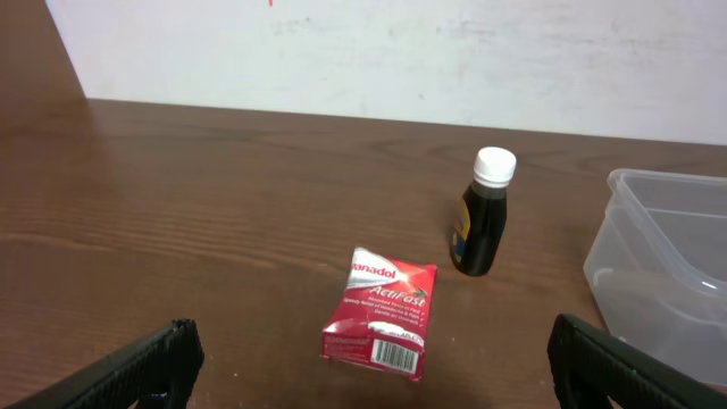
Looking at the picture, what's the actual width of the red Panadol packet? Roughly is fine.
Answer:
0.06m
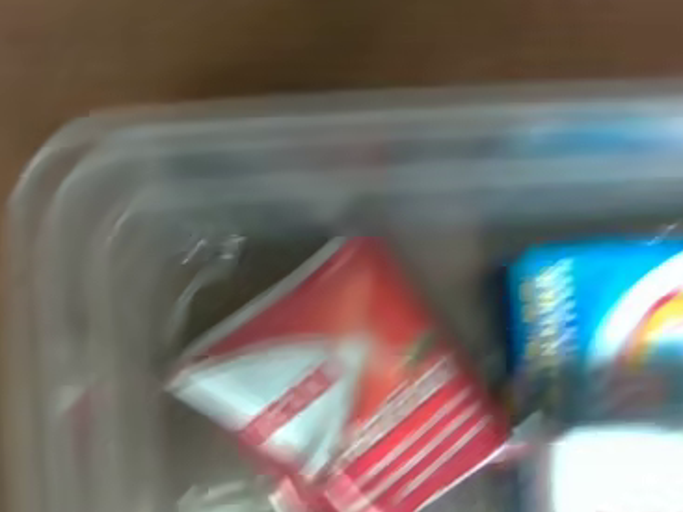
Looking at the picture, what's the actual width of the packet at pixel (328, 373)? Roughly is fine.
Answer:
0.06m
